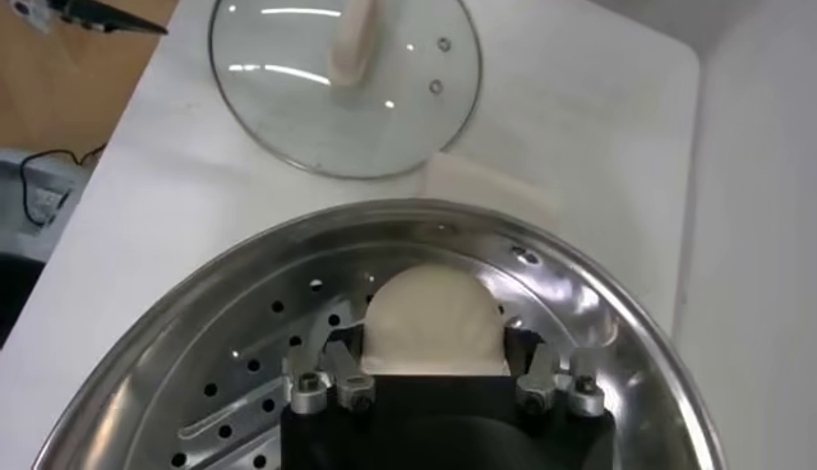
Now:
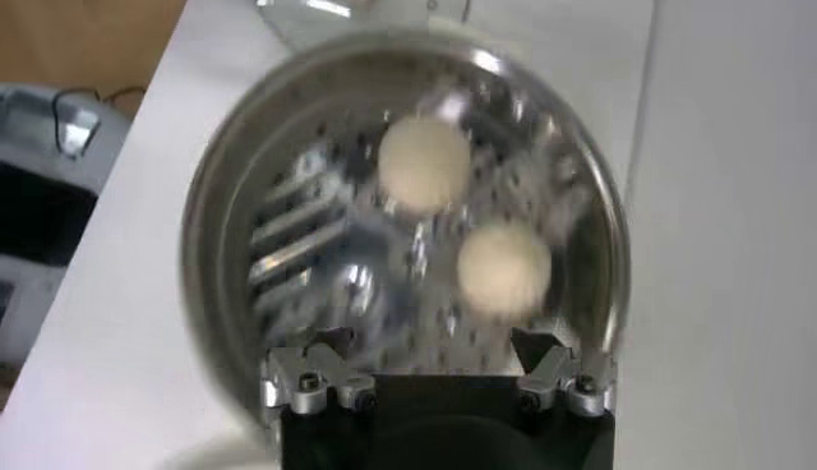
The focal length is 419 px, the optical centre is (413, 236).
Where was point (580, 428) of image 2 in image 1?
on the gripper
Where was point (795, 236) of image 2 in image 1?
out of view
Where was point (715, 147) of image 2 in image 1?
[782, 297]
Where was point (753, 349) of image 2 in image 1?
out of view
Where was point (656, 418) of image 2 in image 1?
out of view
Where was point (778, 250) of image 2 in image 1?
out of view
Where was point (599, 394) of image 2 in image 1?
on the gripper
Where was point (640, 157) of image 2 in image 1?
[689, 317]
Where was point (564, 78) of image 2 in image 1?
[592, 217]
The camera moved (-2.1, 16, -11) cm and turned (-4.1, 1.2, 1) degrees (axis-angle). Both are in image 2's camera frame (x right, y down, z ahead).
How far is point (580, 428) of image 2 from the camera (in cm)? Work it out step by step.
Match in image 1: it moves with the camera, so can't triangulate
Depth by eye: about 14.1 cm
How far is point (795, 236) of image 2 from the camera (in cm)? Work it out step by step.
Match in image 1: out of view, so can't triangulate
Depth by eye: about 61.8 cm
